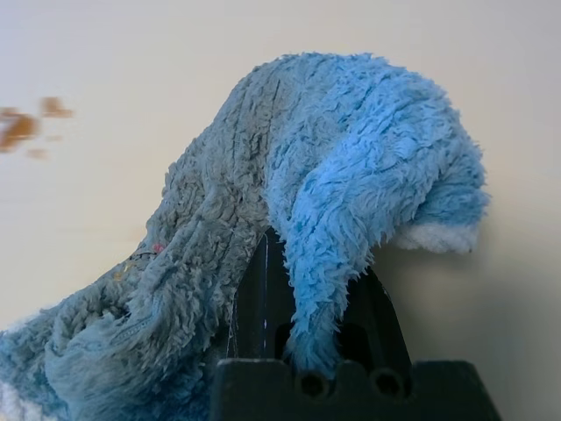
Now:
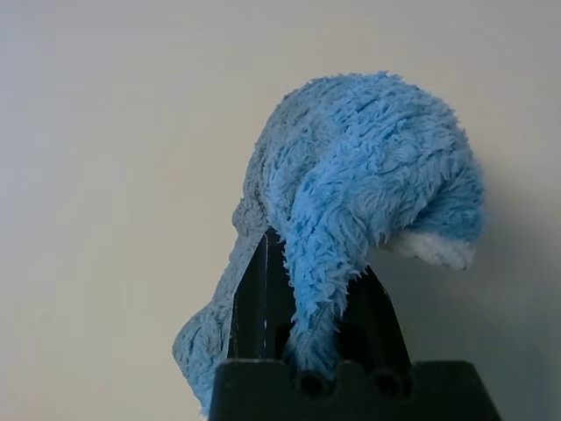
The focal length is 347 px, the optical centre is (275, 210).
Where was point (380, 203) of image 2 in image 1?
moved
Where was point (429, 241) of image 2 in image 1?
moved
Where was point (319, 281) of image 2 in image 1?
moved
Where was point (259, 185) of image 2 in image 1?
moved
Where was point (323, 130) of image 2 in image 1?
moved
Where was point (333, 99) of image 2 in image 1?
moved
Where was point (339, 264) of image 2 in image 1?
moved
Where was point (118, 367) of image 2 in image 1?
hidden
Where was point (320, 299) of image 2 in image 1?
moved
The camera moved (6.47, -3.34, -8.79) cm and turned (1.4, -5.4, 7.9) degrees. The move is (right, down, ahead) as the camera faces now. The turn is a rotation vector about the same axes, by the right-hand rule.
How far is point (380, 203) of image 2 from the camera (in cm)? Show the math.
In image 1: it moved, so can't triangulate
Estimated depth ≈ 8.2 cm
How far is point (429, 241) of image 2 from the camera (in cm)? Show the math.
In image 1: it moved, so can't triangulate
Estimated depth ≈ 9.8 cm
